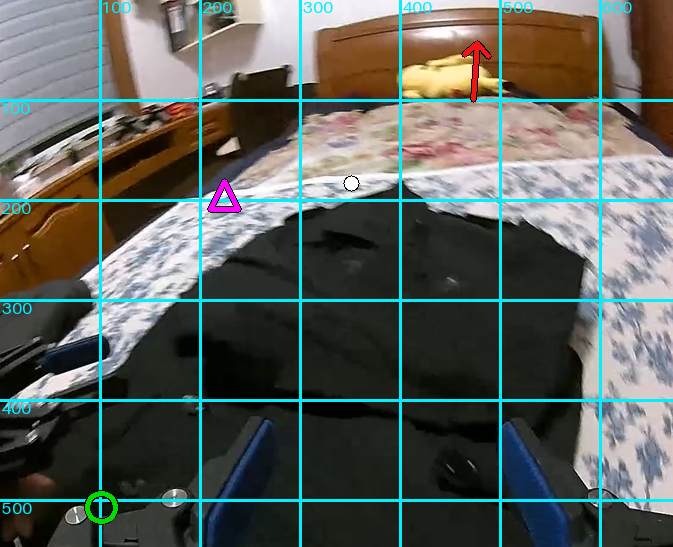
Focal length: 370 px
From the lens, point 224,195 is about 87.8 cm away.
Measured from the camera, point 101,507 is 15.0 cm away.
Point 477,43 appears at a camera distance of 140.0 cm.
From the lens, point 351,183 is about 72.5 cm away.
